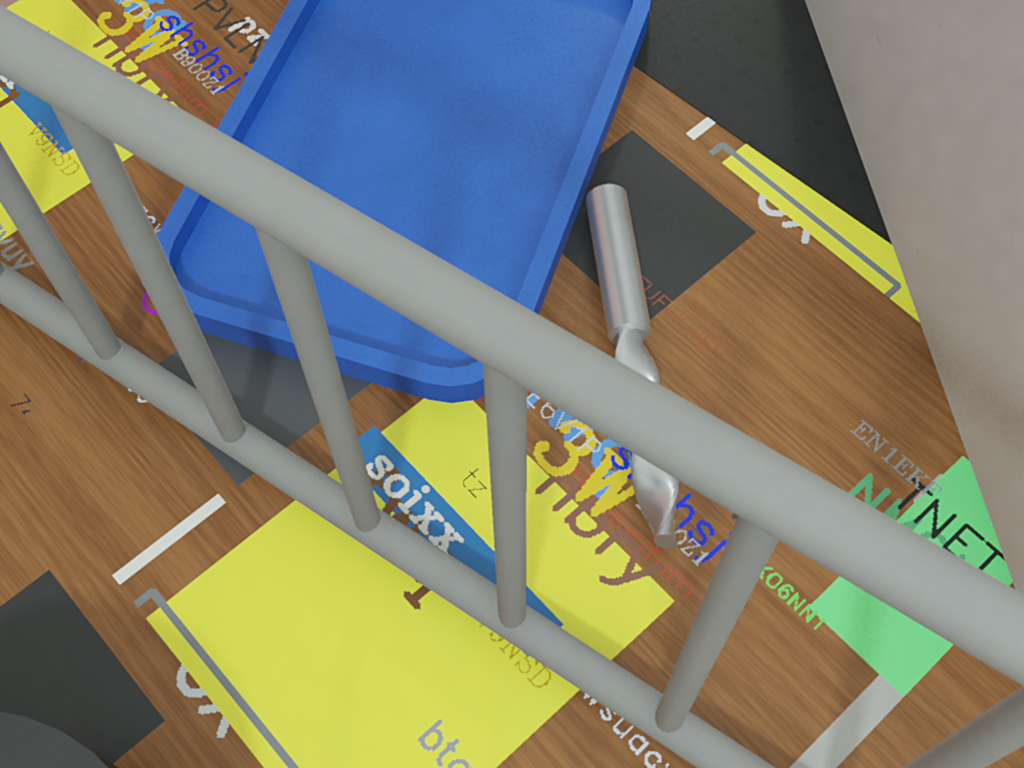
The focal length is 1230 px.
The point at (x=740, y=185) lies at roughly 385 millimeters from the camera.
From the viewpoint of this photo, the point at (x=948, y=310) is 340 millimeters away.
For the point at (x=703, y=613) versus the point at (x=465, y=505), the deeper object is the point at (x=465, y=505).
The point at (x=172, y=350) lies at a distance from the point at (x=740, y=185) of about 180 millimeters.
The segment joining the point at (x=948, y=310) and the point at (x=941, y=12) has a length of 80 millimeters.
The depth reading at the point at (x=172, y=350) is 359 millimeters.
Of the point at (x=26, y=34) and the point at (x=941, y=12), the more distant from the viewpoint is the point at (x=941, y=12).
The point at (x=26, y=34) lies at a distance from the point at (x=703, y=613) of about 153 millimeters.
